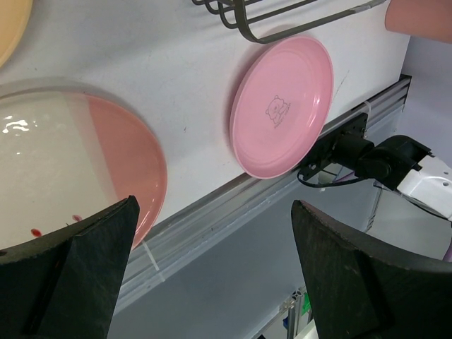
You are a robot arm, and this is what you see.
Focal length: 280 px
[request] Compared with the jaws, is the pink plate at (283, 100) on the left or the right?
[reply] right
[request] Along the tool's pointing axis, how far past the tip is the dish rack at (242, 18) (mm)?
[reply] 107 mm
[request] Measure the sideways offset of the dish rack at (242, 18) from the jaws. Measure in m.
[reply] right by 0.016 m
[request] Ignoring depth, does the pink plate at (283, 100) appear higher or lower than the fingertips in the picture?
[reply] higher
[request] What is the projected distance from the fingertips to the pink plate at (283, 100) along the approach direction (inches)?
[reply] 10.0 in
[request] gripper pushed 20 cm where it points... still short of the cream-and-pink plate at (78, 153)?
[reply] no
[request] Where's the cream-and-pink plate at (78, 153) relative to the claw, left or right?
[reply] left
